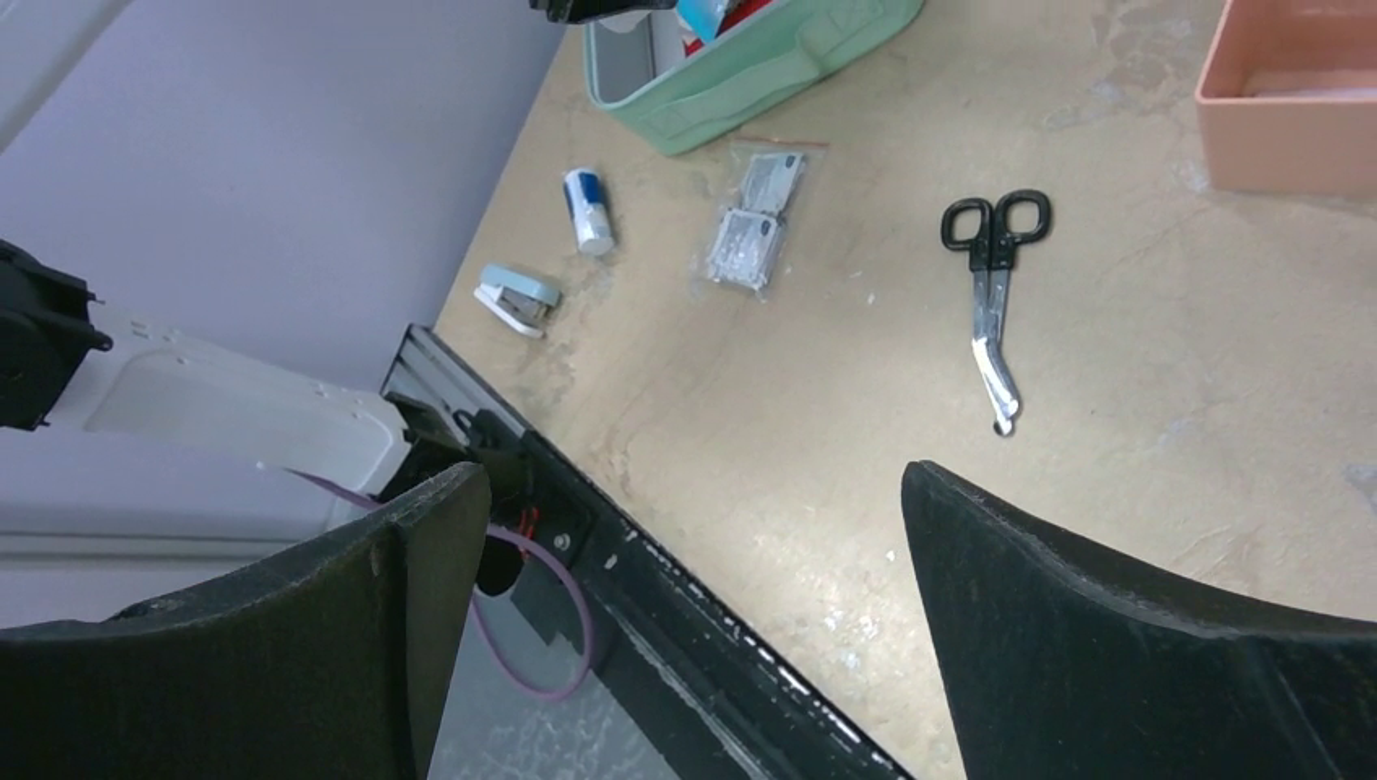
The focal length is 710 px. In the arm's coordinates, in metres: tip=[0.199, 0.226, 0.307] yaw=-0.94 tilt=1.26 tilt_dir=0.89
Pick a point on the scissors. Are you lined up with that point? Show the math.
Scissors: at (991, 247)
Going straight down, the gripper lands at: (1047, 546)
Gap right in the image ≈ -0.007 m
Gap up in the image ≈ 0.174 m
Image right, in the arm's axes = (cos(yaw), sin(yaw)) = (cos(-0.94), sin(-0.94)) = (0.590, -0.808)
Image up, in the arm's axes = (-sin(yaw), cos(yaw)) = (0.808, 0.590)
Move = gap right × image right + gap up × image up = -0.007 × (0.590, -0.808) + 0.174 × (0.808, 0.590) = (0.136, 0.108) m
Target = tip + move = (0.199, 0.226) + (0.136, 0.108) = (0.335, 0.334) m
Distance to move = √(0.136² + 0.108²) = 0.174 m
Lined up (within 0.02 m)? 0.174 ≥ 0.02, so no
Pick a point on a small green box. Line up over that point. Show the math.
Small green box: at (806, 36)
Going straight down, the gripper lands at: (1047, 546)
Gap right in the image ≈ -0.091 m
Gap up in the image ≈ 0.334 m
Image right, in the arm's axes = (cos(yaw), sin(yaw)) = (cos(-0.94), sin(-0.94)) = (0.590, -0.808)
Image up, in the arm's axes = (-sin(yaw), cos(yaw)) = (0.808, 0.590)
Move = gap right × image right + gap up × image up = -0.091 × (0.590, -0.808) + 0.334 × (0.808, 0.590) = (0.216, 0.271) m
Target = tip + move = (0.199, 0.226) + (0.216, 0.271) = (0.415, 0.497) m
Distance to move = √(0.216² + 0.271²) = 0.347 m
Lined up before the move (within 0.02 m)? 0.347 ≥ 0.02, so no
